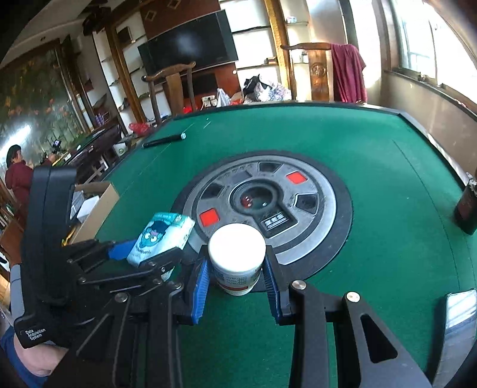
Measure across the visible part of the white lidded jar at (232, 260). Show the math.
Physical size ~ 3.1 cm
Endpoints: (212, 266), (265, 251)
Apparent size = sqrt((265 - 212)**2 + (266 - 251)**2) = 55 px
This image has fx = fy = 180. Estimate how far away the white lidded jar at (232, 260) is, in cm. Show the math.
Distance from the camera = focal length * physical size / apparent size = 180 * 3.1 / 55 = 10.1 cm
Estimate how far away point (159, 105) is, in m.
2.297
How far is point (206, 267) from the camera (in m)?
0.096
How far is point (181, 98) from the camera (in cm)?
97.6
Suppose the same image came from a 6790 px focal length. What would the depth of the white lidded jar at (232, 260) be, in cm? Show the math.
Distance from the camera = focal length * physical size / apparent size = 6790 * 3.1 / 55 = 382.7 cm
